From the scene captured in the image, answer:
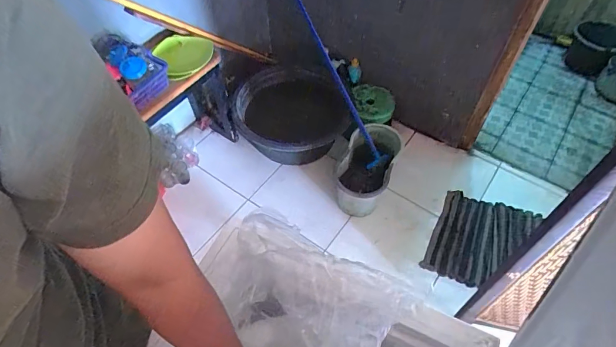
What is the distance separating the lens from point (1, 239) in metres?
0.230

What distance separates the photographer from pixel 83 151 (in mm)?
250

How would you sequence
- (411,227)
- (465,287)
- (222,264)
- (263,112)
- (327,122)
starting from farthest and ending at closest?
1. (263,112)
2. (327,122)
3. (411,227)
4. (465,287)
5. (222,264)

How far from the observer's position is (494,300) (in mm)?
1054

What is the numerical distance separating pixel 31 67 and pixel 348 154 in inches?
52.96

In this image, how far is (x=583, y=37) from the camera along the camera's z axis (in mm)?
1819

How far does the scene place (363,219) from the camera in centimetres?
156.8

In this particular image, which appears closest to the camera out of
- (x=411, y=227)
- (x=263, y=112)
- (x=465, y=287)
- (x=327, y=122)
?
(x=465, y=287)

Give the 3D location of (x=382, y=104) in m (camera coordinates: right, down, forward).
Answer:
(0.326, -0.298, 1.662)

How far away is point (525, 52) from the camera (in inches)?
79.26

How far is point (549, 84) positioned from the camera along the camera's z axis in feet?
6.296

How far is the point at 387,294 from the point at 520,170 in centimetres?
143.4

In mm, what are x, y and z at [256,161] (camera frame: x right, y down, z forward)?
(-239, -56, 1779)

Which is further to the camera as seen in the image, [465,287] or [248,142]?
[248,142]

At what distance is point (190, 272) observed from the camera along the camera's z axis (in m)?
0.404

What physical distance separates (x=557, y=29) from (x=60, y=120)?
254.2 cm

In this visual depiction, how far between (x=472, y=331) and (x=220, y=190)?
1306 mm

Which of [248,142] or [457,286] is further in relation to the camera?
[248,142]

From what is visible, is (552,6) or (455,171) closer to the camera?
(455,171)

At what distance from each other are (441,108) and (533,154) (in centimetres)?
45.8

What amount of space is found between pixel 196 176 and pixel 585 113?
184.8 cm

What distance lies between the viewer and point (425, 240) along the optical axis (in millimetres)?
1499

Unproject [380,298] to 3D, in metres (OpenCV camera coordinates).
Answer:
(0.096, 0.166, 0.509)
